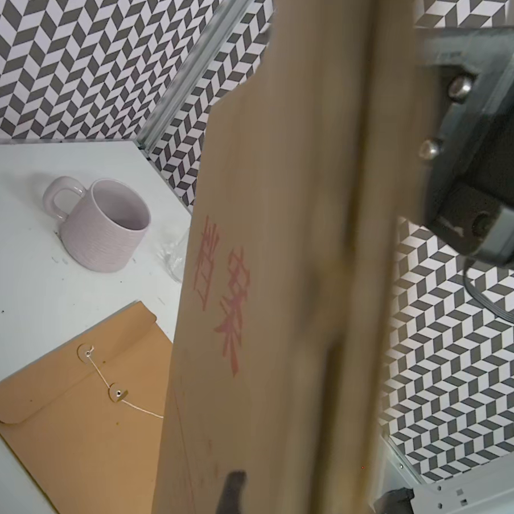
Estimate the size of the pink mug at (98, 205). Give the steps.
Physical span ≈ 11.7 cm
Edge pixels: (69, 254), (115, 179)
Span in the image = √((115 − 69)² + (254 − 179)²) = 88 px
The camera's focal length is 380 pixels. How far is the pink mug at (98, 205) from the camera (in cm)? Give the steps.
Depth = focal length × physical span / span in the image = 380 × 11.7 / 88 = 50.5 cm
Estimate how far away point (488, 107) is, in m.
0.13
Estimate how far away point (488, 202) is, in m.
0.13
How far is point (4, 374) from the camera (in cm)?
39.3
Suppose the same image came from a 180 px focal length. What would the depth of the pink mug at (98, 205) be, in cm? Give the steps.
Depth = focal length × physical span / span in the image = 180 × 11.7 / 88 = 23.9 cm
